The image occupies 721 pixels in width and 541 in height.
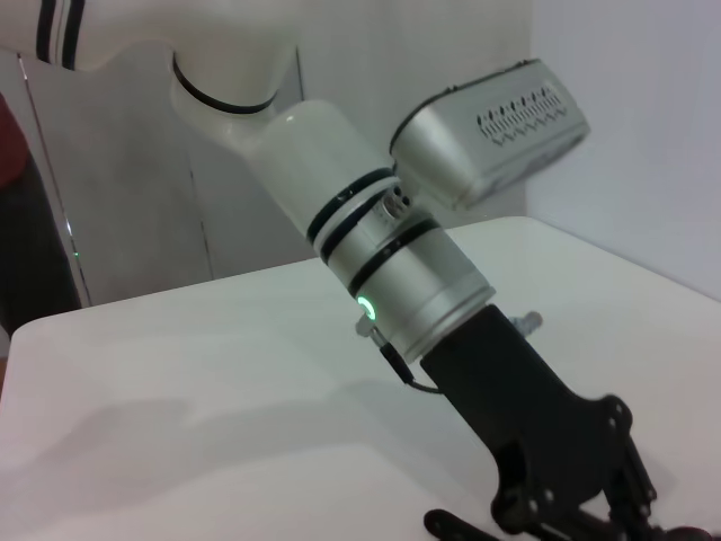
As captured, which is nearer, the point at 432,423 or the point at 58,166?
the point at 432,423

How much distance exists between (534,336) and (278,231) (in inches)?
53.00

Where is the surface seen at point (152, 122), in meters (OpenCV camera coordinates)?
(-0.500, -0.350, 1.597)

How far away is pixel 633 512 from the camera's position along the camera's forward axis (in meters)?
0.308

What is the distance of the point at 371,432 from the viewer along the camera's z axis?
0.455 metres

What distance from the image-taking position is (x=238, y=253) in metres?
1.829

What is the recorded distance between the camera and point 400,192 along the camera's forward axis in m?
0.314

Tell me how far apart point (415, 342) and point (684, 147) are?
386mm

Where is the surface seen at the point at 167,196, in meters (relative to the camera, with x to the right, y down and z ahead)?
(-0.494, -0.188, 1.689)

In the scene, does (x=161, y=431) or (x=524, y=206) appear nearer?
(x=161, y=431)

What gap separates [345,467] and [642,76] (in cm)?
42.5

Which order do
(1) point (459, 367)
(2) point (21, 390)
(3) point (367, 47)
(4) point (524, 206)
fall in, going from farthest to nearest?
1. (3) point (367, 47)
2. (4) point (524, 206)
3. (2) point (21, 390)
4. (1) point (459, 367)

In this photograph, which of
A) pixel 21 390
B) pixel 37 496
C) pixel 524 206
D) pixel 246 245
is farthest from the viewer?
pixel 246 245

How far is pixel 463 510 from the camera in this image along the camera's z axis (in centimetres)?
38.6

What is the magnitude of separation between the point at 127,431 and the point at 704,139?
19.49 inches

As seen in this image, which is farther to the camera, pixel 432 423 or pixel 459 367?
pixel 432 423

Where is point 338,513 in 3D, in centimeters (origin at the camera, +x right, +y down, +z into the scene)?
(-1.7, 13.6, 38.9)

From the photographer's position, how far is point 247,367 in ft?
1.762

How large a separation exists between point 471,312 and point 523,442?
6.0 cm

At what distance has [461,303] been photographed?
1.012 ft

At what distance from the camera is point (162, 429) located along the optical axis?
1.542 feet

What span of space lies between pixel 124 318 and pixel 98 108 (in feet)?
3.509

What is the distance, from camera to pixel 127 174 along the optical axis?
1628mm
